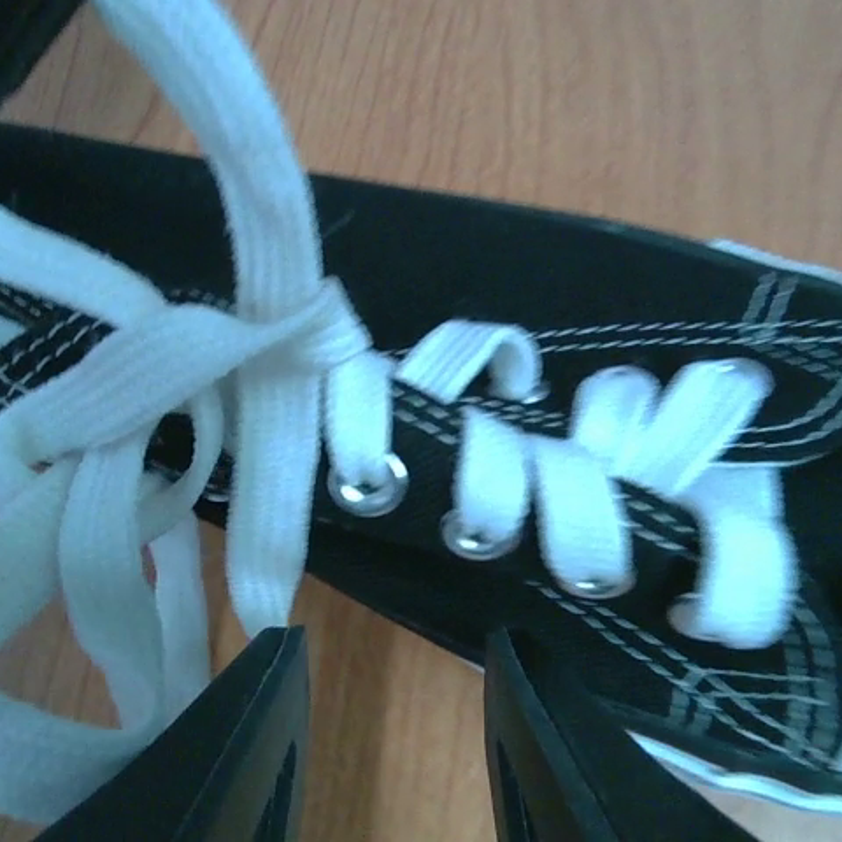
**Question:** On a mirror-reversed display of this view, which side of the shoe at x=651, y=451 would the metal eyelet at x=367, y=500 show up on, left or right?
A) left
B) right
**Answer:** B

**Question:** If something struck the shoe on its right as seen in the photo, would the shoe move toward the edge or the middle of the frame?
A) the middle
B) the edge
**Answer:** A

